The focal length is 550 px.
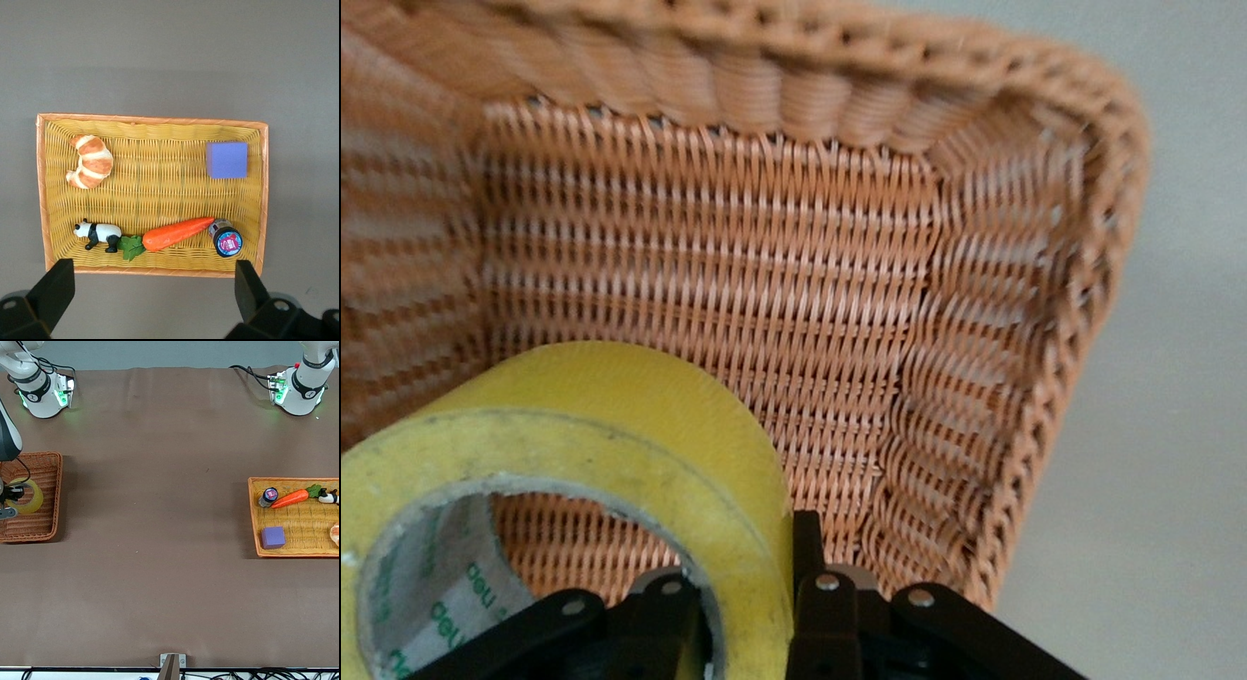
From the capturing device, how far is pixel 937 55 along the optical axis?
0.13 meters

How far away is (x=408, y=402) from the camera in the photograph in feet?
0.62

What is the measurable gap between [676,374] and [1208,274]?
9.14 inches

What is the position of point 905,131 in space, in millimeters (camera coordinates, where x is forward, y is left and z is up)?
(184, -36, 71)

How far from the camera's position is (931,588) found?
0.366ft

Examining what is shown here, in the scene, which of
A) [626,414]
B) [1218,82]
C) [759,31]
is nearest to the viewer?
[626,414]

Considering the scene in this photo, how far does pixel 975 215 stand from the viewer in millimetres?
196

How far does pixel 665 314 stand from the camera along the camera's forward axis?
0.22 m

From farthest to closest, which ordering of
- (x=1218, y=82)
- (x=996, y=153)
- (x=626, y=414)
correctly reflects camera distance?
(x=1218, y=82) > (x=996, y=153) > (x=626, y=414)

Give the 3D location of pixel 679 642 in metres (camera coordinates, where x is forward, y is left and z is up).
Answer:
(0.092, 0.020, -0.051)

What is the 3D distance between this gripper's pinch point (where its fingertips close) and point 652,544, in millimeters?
110

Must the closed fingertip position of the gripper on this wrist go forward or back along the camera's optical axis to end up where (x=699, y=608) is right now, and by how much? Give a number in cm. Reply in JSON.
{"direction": "back", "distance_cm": 4.8}

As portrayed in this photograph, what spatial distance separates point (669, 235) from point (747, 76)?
7.0 centimetres

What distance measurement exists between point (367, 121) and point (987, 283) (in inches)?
7.80

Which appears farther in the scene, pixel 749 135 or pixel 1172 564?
pixel 1172 564

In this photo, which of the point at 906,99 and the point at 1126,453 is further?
the point at 1126,453

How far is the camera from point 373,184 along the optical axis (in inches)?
6.36

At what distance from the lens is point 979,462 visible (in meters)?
0.20

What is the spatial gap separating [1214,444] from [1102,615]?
11.0 centimetres

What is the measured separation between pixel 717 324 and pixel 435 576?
0.12 m

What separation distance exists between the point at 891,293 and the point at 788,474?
0.09 m

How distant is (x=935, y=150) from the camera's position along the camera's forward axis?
0.19m

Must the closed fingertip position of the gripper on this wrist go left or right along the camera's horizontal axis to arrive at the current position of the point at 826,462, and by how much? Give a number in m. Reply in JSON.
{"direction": "right", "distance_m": 0.023}

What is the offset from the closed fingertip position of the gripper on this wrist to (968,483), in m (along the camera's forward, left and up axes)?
(0.036, -0.073, 0.008)

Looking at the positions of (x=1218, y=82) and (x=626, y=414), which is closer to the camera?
(x=626, y=414)

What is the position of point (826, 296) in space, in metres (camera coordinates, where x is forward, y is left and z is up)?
(0.217, -0.011, 0.018)

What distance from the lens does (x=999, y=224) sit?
0.19 m
